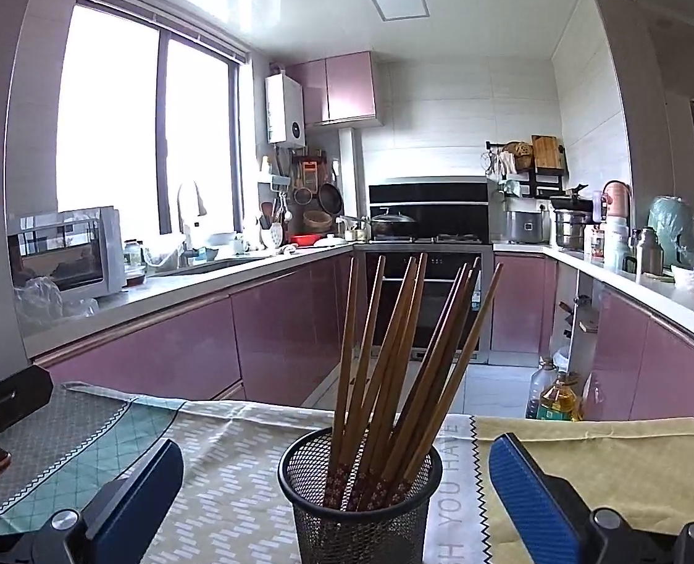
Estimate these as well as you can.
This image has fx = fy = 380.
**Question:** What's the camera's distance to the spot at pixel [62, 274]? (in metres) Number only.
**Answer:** 0.76

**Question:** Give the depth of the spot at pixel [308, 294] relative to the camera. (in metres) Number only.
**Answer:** 1.88

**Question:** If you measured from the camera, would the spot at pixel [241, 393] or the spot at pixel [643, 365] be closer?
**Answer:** spot at pixel [643, 365]

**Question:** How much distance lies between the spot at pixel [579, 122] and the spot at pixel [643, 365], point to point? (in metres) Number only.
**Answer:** 1.91

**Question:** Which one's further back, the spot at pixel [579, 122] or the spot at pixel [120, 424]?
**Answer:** spot at pixel [579, 122]

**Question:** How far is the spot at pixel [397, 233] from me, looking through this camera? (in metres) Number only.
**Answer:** 2.60

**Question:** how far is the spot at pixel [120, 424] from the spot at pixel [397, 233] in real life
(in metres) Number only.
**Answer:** 2.35

